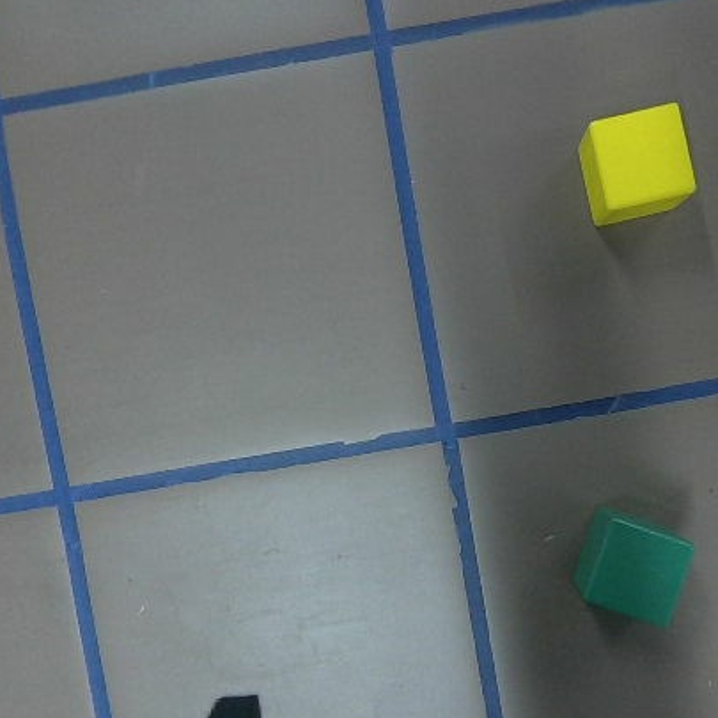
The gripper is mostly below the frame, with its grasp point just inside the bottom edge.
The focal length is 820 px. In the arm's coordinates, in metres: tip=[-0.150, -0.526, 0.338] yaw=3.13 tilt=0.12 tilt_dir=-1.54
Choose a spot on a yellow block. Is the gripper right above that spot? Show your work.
Yellow block: pixel (637, 163)
Going straight down, the gripper lands at: (471, 511)
Gap right in the picture ≈ 0.092 m
Gap up in the picture ≈ 0.193 m
Picture right, in the arm's axes = (cos(yaw), sin(yaw)) = (cos(3.13), sin(3.13)) = (-1.000, 0.012)
Picture up, in the arm's axes = (-sin(yaw), cos(yaw)) = (-0.012, -1.000)
Move = gap right · picture right + gap up · picture up = 0.092 · (-1.000, 0.012) + 0.193 · (-0.012, -1.000) = (-0.094, -0.192) m
Target = tip + move = (-0.150, -0.526) + (-0.094, -0.192) = (-0.244, -0.718) m
Distance to move = √((-0.094)² + (-0.192)²) = 0.214 m
Lined up (within 0.02 m)? 0.214 ≥ 0.02, so no
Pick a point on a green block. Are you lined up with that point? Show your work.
Green block: pixel (633, 566)
Going straight down, the gripper lands at: (471, 511)
Gap right in the picture ≈ 0.087 m
Gap up in the picture ≈ -0.025 m
Picture right, in the arm's axes = (cos(yaw), sin(yaw)) = (cos(3.13), sin(3.13)) = (-1.000, 0.012)
Picture up, in the arm's axes = (-sin(yaw), cos(yaw)) = (-0.012, -1.000)
Move = gap right · picture right + gap up · picture up = 0.087 · (-1.000, 0.012) + (-0.025) · (-0.012, -1.000) = (-0.087, 0.026) m
Target = tip + move = (-0.150, -0.526) + (-0.087, 0.026) = (-0.237, -0.500) m
Distance to move = √((-0.087)² + 0.026²) = 0.091 m
Lined up (within 0.02 m)? 0.091 ≥ 0.02, so no
